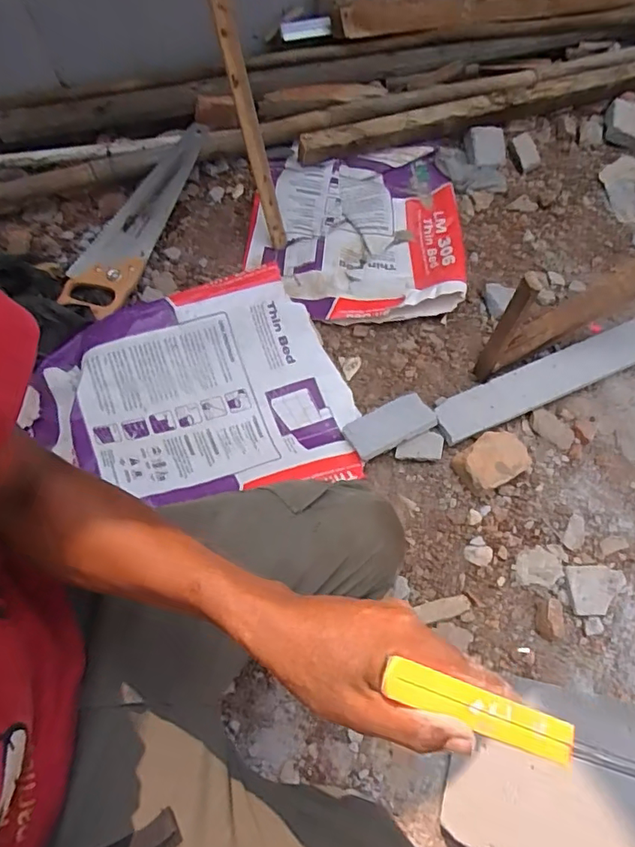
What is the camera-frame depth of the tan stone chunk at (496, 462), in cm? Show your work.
Edge pixels: (459, 478), (522, 442)
Actual span across the line of sight ≈ 12.0 cm
Span in pixels = √((522 − 459)² + (478 − 442)²) = 73 px
Focal length ≈ 520 px
Depth = focal length × actual span ÷ span in pixels = 520 × 12.0 ÷ 73 = 85.5 cm
